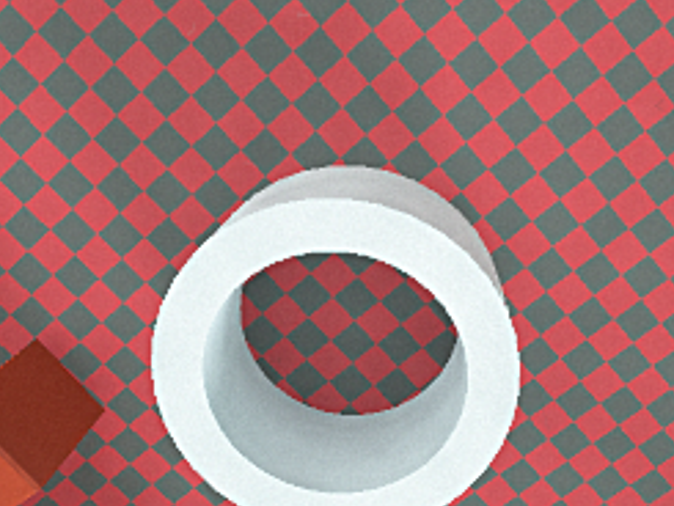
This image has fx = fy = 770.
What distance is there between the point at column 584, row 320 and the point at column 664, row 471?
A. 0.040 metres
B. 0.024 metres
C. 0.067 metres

C

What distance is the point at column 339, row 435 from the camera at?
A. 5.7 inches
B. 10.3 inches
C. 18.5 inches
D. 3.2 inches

B

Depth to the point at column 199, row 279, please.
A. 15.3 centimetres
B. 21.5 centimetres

B

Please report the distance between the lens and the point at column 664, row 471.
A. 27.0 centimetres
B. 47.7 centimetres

A

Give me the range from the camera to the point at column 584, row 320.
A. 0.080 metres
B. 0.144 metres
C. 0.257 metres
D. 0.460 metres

C

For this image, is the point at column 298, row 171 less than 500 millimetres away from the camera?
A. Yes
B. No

A

